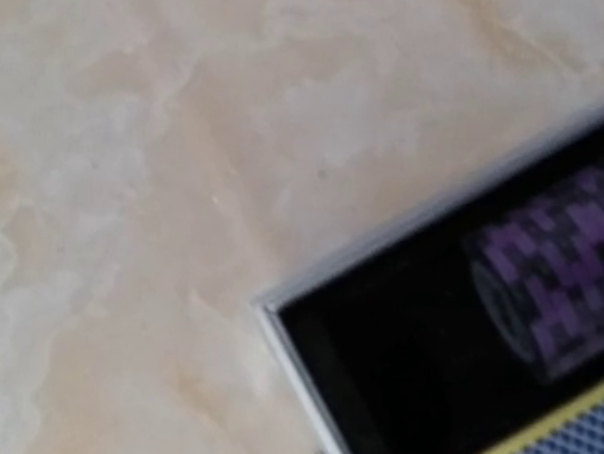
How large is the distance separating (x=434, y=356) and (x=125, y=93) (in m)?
0.11

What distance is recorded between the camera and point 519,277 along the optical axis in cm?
20.1

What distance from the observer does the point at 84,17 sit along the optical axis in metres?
0.26

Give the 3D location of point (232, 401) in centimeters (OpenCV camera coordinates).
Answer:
(-1.8, 4.5, 24.3)

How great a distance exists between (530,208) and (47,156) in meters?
0.13

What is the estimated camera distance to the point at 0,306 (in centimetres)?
25.0

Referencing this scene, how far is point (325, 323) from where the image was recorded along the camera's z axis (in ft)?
0.70

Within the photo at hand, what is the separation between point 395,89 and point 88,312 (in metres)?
0.10

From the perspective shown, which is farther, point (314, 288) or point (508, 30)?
point (508, 30)

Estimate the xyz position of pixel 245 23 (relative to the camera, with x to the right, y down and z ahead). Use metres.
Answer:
(-0.016, -0.057, 0.262)

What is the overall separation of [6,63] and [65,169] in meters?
0.04

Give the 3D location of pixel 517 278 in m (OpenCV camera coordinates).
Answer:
(0.046, 0.011, 0.201)

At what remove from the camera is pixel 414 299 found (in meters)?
0.23

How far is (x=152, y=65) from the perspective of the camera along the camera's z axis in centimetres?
26.1

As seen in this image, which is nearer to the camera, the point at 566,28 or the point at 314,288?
the point at 314,288

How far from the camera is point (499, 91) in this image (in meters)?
0.25

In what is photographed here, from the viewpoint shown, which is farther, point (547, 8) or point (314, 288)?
point (547, 8)

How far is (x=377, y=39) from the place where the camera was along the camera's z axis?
259 mm

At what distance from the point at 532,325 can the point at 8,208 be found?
0.474ft

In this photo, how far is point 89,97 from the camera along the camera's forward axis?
260mm

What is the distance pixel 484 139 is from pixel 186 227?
0.08m
